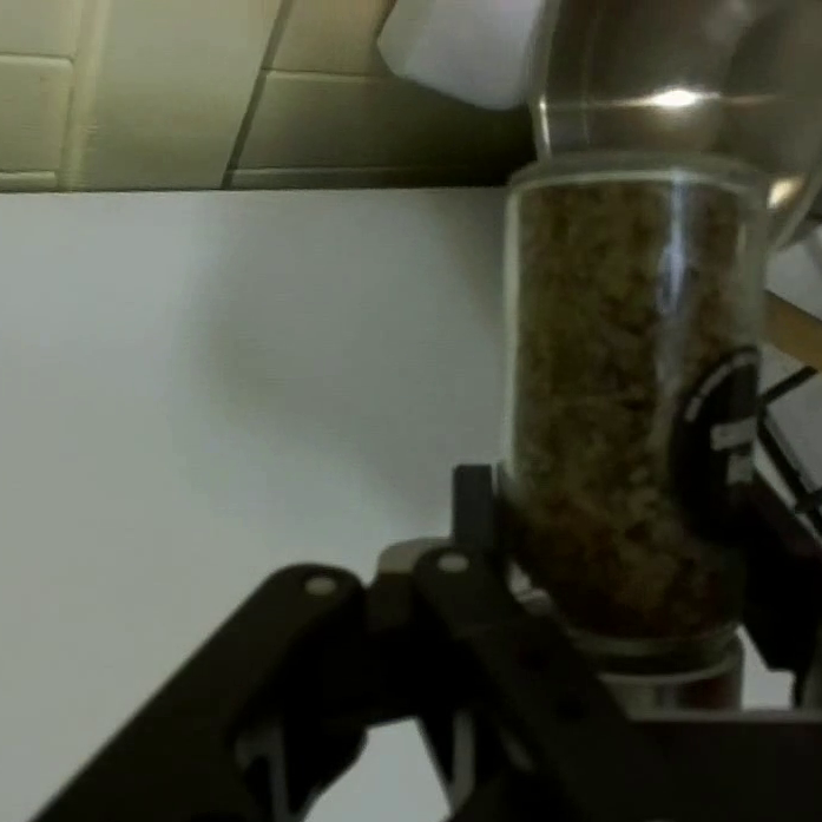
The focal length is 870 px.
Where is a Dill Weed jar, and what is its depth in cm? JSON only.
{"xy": [632, 228], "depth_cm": 13.7}
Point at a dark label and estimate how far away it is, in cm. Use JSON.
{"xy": [711, 452], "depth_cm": 14.1}
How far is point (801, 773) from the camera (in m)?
0.088
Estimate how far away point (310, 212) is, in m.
0.527
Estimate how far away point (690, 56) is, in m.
0.432
